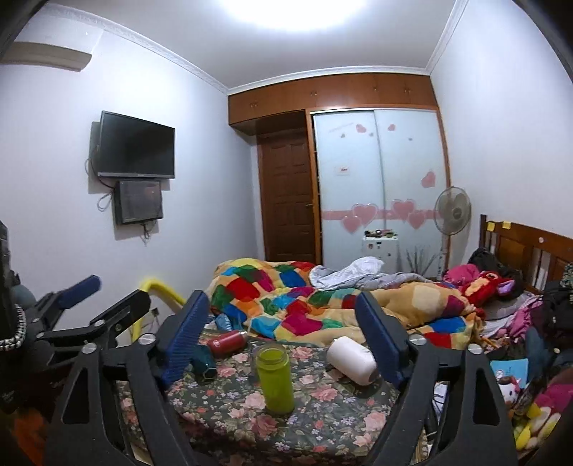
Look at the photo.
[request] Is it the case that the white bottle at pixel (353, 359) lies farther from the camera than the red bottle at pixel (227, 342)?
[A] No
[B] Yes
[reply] A
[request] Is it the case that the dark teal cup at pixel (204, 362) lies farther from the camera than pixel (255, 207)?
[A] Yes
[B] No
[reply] B
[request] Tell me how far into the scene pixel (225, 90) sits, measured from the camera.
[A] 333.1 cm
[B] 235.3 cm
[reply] B
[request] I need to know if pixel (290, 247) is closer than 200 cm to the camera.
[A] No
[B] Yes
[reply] A
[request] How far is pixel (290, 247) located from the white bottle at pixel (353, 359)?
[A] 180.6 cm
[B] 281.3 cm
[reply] B
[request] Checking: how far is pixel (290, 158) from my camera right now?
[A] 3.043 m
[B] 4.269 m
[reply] A
